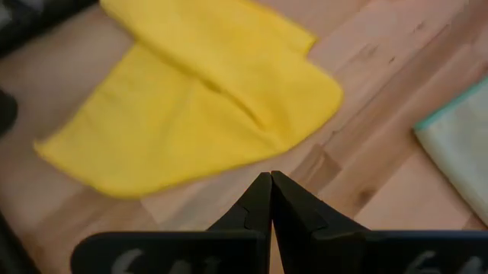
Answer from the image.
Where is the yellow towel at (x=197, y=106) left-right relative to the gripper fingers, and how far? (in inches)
The side-to-side move that centers the gripper on the yellow towel at (x=197, y=106) is 2.5 inches to the left.
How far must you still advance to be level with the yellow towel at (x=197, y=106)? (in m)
Ignoring sideways offset, the yellow towel at (x=197, y=106) is ahead of the fingertips along the gripper's axis by 0.173 metres.
